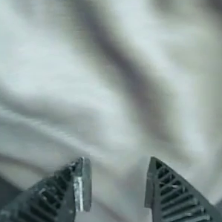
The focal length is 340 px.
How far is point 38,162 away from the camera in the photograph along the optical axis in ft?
0.449

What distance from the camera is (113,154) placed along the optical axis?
0.454ft

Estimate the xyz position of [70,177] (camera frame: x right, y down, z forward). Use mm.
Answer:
(-15, 25, 127)

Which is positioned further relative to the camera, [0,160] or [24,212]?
[0,160]

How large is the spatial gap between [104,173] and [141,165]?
1.6 centimetres

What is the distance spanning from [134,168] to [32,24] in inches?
2.83

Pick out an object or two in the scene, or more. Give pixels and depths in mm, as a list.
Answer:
- folded grey cloth (86, 67): 133 mm

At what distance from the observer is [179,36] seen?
0.438ft

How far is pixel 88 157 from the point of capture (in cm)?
13.7

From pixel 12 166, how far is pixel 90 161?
0.105 ft

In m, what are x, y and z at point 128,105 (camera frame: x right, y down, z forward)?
(0.007, -0.002, 0.135)

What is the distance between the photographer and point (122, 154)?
0.456 ft

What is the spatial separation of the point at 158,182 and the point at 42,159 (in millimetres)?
48

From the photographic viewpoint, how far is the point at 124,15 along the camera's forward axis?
12.5cm

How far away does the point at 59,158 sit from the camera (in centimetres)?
13.6

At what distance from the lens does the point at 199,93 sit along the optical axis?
139 mm
